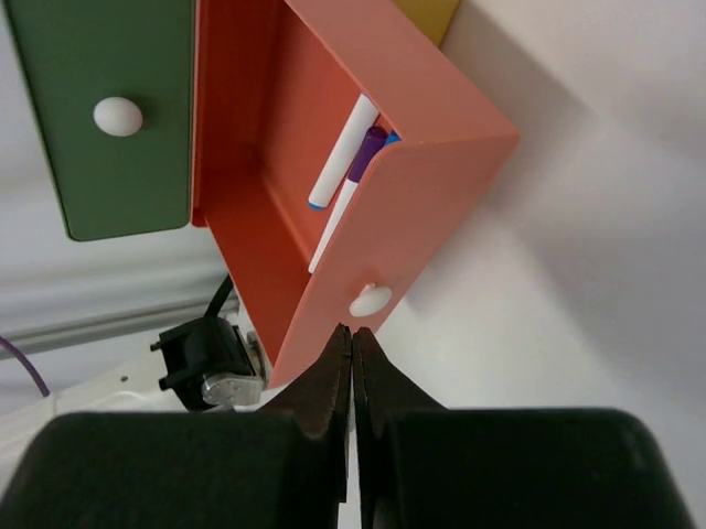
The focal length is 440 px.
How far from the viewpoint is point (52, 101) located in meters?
0.204

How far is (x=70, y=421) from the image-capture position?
34 mm

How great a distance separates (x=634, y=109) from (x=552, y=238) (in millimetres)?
70

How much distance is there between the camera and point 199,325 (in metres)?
0.433

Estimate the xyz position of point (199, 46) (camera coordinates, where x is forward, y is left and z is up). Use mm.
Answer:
(212, 80, 110)

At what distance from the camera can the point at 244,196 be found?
1.091ft

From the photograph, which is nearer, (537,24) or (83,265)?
(537,24)

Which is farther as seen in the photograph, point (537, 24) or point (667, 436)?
point (537, 24)

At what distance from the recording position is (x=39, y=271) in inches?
27.04

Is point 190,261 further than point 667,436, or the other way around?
point 190,261

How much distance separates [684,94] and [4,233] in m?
0.785

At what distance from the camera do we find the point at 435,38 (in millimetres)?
266

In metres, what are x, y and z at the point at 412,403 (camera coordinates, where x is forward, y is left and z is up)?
(0.080, -0.009, -0.025)

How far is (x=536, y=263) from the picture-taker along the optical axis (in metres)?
0.238

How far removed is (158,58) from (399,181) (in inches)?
5.95

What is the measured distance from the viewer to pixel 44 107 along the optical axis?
0.671ft

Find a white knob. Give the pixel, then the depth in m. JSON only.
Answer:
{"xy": [371, 301], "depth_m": 0.198}

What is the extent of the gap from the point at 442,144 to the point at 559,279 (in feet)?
0.427
